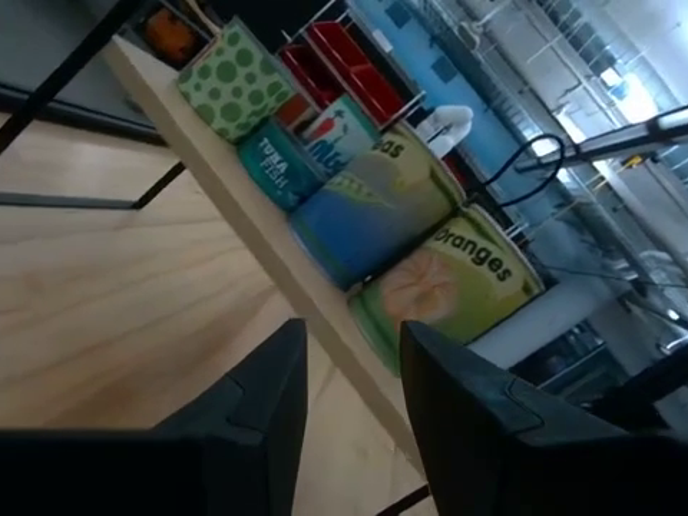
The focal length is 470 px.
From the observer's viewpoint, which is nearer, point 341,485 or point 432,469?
point 432,469

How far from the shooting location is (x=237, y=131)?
312 millimetres

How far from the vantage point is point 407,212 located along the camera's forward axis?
28.4 cm

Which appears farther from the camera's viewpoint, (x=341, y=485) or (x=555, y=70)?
(x=555, y=70)

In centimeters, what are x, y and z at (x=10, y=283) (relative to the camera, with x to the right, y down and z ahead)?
(-20.7, 1.6, 27.4)

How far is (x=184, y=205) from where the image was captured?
0.565 meters

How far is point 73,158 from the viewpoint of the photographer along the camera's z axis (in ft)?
1.392

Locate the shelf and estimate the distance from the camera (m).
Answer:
[273, 250], 0.245 m

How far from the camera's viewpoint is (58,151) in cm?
40.9

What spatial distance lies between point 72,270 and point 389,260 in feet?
0.752

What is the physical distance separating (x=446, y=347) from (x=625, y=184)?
12.809 ft

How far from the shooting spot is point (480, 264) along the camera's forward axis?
0.864ft

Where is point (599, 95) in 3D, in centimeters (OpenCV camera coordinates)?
(171.8, -109.6, 321.4)

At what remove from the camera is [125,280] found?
1.223ft

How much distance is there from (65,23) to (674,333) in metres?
4.934

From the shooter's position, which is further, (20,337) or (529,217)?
(529,217)

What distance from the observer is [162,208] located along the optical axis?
51.0cm

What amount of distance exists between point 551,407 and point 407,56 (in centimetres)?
381.3
